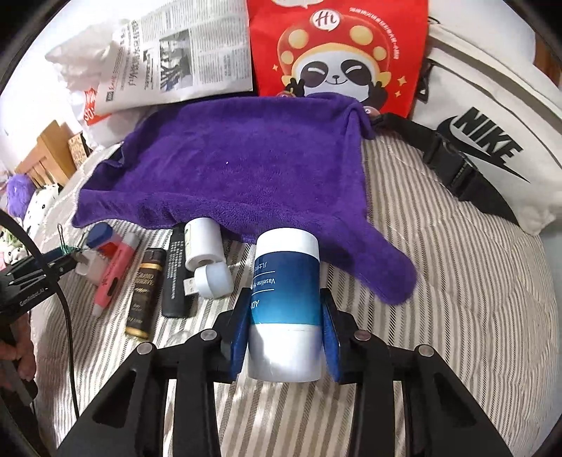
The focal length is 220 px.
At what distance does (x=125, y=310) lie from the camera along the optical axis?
139 millimetres

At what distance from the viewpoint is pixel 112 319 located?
0.134 metres

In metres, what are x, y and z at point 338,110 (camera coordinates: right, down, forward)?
(0.067, -0.161, 0.233)

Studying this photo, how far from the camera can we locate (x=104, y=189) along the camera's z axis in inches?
8.44

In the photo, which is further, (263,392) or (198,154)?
(198,154)

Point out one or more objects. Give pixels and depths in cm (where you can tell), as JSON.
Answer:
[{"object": "red panda bag", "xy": [337, 53]}, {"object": "white Nike bag", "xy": [492, 141]}, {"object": "black-and-gold tube", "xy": [146, 288], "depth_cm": 14.0}, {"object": "white-and-blue tube", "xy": [286, 281], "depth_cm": 9.7}, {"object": "small white bottle", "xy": [204, 246], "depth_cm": 13.7}, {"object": "black stick", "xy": [176, 278], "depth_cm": 14.3}]

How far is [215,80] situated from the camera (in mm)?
246

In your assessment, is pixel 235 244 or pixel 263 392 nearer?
pixel 263 392

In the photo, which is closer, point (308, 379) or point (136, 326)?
point (308, 379)

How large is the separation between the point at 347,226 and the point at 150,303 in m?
0.151

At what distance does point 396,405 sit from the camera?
3.70 inches

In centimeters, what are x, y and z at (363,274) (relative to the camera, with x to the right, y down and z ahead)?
(5.2, 2.3, 13.7)

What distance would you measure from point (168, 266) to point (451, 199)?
0.286 meters

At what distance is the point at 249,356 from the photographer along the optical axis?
0.293 ft

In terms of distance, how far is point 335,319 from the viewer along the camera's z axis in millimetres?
86

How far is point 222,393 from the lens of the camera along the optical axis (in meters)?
0.107

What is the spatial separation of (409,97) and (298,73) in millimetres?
154

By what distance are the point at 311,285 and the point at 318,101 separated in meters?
0.244
